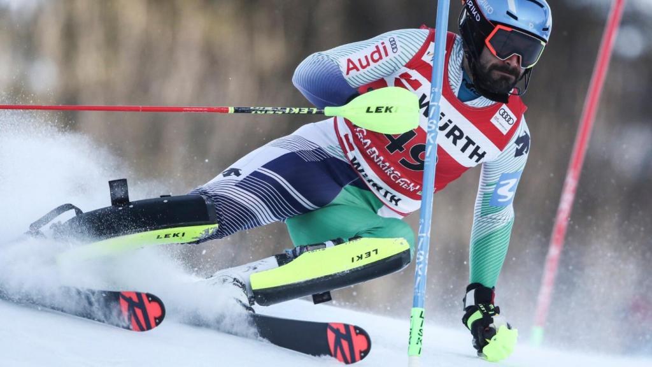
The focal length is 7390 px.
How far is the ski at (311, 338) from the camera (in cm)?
1895.2
